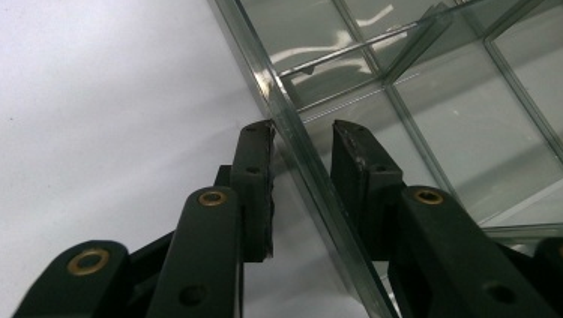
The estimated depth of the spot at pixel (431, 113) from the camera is 121 millimeters.
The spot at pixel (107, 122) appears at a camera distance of 110 millimeters.
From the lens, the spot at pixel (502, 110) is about 124 millimeters away.
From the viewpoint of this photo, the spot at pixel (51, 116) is 108 millimeters away.
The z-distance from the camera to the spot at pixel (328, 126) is 107 millimeters.
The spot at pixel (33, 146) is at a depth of 106 millimeters.
